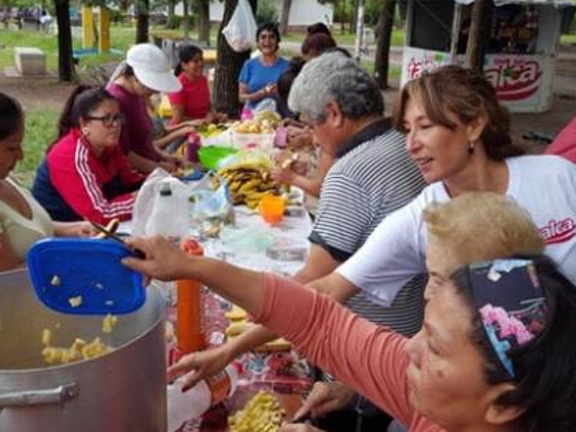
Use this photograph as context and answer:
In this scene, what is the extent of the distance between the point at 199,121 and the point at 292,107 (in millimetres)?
3305

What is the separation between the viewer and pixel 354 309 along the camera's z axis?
2.39 metres

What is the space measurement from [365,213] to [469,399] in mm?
1177

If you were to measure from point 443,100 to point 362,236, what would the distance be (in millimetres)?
530

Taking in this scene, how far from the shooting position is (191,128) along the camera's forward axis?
5.48 m

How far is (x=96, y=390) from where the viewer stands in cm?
115

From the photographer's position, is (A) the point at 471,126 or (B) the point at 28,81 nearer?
(A) the point at 471,126

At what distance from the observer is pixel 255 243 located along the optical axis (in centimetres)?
320

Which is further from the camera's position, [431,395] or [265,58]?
[265,58]

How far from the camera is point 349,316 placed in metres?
1.66

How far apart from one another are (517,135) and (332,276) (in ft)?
30.9

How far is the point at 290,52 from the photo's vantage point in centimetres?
2365

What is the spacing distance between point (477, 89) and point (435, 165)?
25 cm

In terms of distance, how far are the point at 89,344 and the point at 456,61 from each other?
12.4 m

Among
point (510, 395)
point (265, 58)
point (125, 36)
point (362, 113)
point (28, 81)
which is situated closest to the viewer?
point (510, 395)

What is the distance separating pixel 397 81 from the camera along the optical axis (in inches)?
679

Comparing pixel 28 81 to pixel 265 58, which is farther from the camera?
pixel 28 81

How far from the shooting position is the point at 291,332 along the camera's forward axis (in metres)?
1.61

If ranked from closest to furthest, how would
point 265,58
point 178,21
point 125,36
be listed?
point 265,58
point 125,36
point 178,21

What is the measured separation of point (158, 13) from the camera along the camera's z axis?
44278mm

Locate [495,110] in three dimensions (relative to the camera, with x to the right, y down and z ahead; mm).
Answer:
(614, -315, 2090)

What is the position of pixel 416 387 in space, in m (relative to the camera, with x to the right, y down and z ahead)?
(0.23, 0.31, 1.26)

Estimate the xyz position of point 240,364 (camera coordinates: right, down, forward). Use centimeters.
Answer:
(-15, 47, 218)
